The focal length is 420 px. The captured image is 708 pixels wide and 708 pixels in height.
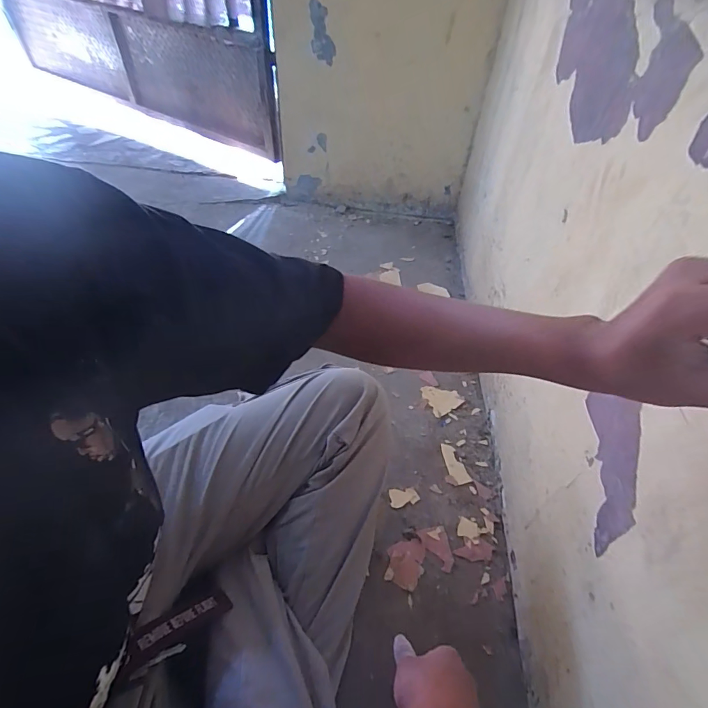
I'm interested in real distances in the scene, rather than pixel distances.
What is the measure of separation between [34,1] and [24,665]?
2364 millimetres

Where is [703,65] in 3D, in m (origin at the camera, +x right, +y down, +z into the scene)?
(0.299, -0.247, 0.355)

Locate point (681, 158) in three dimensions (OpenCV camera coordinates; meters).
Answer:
(0.295, -0.176, 0.374)

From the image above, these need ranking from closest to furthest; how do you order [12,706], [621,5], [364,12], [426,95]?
[12,706] < [621,5] < [364,12] < [426,95]

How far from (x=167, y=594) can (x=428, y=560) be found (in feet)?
1.289

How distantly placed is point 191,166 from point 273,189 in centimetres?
35.9

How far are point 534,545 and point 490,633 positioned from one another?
14.9cm

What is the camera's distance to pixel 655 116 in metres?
0.412

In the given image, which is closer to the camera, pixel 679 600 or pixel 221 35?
pixel 679 600

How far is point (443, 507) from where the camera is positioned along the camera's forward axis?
72.4 cm

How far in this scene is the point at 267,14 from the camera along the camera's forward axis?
115.7cm

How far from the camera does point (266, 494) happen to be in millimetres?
541

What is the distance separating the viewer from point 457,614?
620 mm

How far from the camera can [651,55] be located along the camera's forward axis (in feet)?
1.411

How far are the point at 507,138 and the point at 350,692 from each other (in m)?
1.062

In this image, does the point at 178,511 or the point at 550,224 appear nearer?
the point at 178,511

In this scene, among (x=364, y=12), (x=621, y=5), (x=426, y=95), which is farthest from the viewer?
(x=426, y=95)

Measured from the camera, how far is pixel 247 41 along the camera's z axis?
1.251 metres

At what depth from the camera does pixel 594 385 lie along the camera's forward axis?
0.939 feet

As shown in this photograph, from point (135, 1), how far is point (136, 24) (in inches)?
3.32

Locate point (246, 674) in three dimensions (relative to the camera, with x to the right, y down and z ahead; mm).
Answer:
(-111, 331, 430)

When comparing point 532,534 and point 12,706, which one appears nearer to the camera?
point 12,706

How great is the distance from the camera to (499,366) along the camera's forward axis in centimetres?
33.9
